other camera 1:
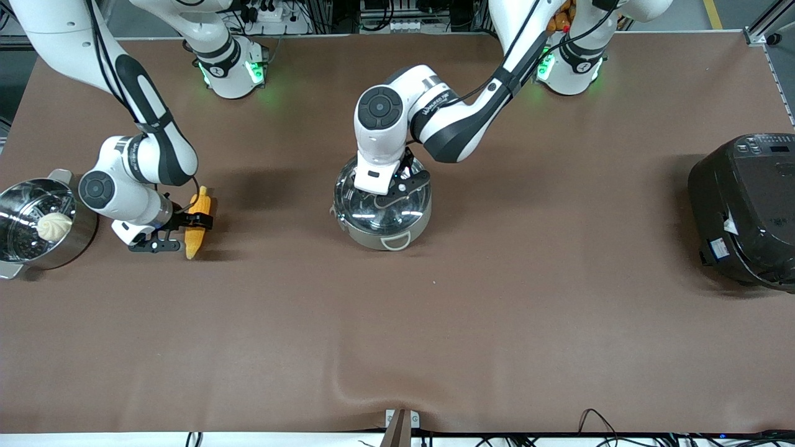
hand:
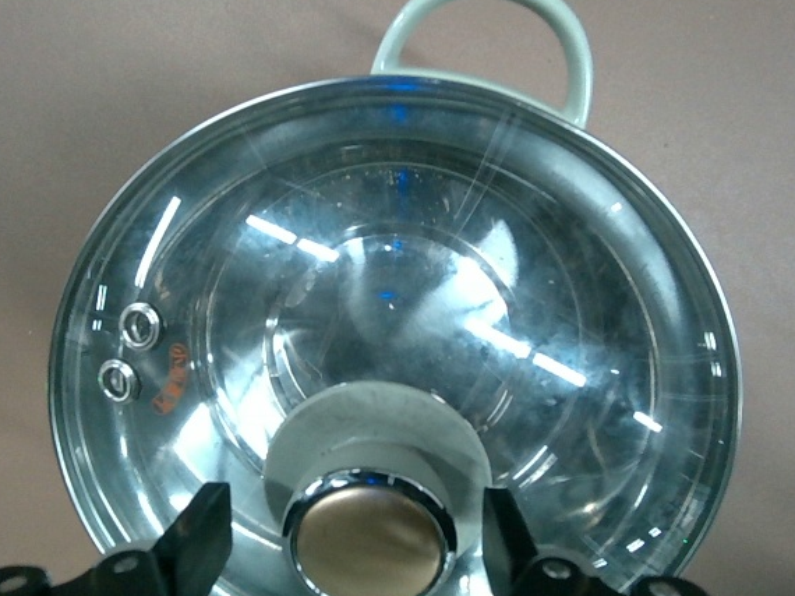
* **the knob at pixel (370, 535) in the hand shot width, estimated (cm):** 5.7
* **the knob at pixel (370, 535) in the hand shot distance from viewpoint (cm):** 13.0
